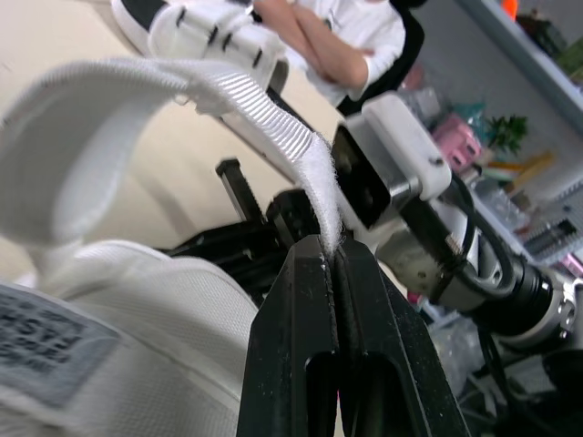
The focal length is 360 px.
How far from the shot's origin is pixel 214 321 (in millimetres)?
109

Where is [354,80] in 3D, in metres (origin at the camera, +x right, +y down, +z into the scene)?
(0.179, -0.392, 1.013)

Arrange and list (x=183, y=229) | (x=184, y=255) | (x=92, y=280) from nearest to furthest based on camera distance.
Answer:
(x=92, y=280) → (x=184, y=255) → (x=183, y=229)

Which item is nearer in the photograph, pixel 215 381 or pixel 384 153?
pixel 215 381

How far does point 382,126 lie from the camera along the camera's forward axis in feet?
0.470

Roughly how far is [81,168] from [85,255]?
0.029 meters

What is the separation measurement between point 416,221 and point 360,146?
39 mm

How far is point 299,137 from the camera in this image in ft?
0.276

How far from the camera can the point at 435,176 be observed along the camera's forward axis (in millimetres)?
135

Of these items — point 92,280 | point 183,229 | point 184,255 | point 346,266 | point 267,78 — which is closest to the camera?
point 346,266

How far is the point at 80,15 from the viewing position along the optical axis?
0.902 ft

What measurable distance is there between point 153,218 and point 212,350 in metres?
0.131

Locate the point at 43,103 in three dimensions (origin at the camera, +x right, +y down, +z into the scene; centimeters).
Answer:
(-5.6, -2.6, 8.0)

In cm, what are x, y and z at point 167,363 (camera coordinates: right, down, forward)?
(-3.1, 3.6, 9.0)

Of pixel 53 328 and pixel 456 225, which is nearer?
pixel 53 328

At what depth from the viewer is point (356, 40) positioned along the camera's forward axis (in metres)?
1.044

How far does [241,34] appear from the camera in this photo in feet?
0.979

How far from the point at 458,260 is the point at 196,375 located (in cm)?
10.8

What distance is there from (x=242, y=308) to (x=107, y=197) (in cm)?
5.9

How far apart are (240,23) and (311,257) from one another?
28.9cm

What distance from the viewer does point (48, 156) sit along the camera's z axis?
0.300ft

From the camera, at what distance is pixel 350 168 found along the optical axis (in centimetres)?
15.6

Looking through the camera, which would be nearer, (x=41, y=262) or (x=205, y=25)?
(x=41, y=262)
